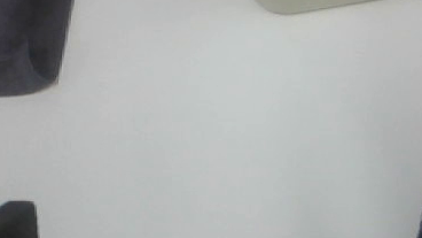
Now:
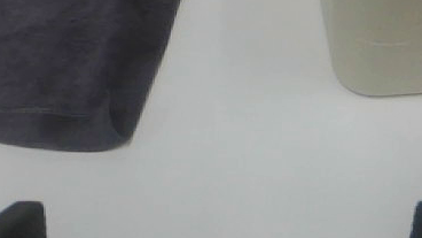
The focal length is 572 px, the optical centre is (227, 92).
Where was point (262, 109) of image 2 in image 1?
[180, 36]
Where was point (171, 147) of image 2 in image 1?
[97, 84]
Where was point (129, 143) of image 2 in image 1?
[56, 82]
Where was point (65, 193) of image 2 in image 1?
[1, 141]
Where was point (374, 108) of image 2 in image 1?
[285, 25]
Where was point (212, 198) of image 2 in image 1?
[142, 130]
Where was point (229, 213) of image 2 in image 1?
[160, 143]
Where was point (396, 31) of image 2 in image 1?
out of view
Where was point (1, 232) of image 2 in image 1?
on the gripper
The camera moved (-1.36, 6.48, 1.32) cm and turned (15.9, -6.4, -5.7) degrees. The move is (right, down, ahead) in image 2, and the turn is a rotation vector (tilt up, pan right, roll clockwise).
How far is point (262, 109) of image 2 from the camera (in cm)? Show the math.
In image 1: (180, 36)
Lens distortion: small
With the camera's turn undone = (180, 36) rotated by (-15.9, 6.4, 5.7) degrees = (242, 195)
Shift in y = 195 - 109 = 86 px
Pixels from centre = 195 - 92 = 103 px
Depth = (focal length · move down - pixels from centre · move ahead) / shift = (572 · 6.48 - 103 · 1.32) / 86 = (3706.56 - 135.96) / 86 = 3570.6 / 86 = 41.5 cm
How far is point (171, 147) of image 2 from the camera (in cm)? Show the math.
In image 1: (97, 84)
Lens distortion: small
With the camera's turn undone = (97, 84) rotated by (-15.9, 6.4, 5.7) degrees = (153, 235)
Shift in y = 235 - 147 = 88 px
Pixels from centre = 235 - 92 = 143 px
Depth = (focal length · move down - pixels from centre · move ahead) / shift = (572 · 6.48 - 143 · 1.32) / 88 = (3706.56 - 188.76) / 88 = 3517.8 / 88 = 40.0 cm
